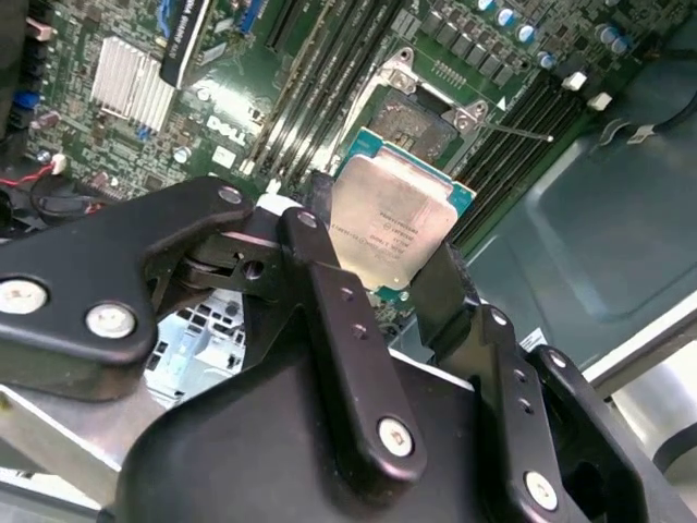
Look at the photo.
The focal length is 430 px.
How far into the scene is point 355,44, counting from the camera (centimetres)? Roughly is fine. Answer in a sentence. From the viewpoint of this photo, point 355,44 is 24 centimetres away.
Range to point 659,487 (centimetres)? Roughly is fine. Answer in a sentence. Point 659,487 has a depth from the camera of 8 centimetres.
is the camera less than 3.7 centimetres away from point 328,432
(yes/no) no
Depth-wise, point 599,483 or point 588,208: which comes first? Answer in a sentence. From the camera's viewpoint, the closer of point 599,483 and point 588,208 is point 599,483.
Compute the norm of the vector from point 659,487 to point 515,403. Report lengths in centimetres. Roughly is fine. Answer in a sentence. Measured in 3D, the distance from point 659,487 to point 515,403 is 3 centimetres.
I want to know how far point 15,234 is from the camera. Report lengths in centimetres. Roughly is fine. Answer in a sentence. Point 15,234 lies at roughly 32 centimetres from the camera.
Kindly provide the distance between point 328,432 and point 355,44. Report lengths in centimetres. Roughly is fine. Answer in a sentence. As the crow flies, point 328,432 to point 355,44 is 23 centimetres.
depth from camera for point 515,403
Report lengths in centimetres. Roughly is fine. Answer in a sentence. Measured from the camera, point 515,403 is 8 centimetres away.
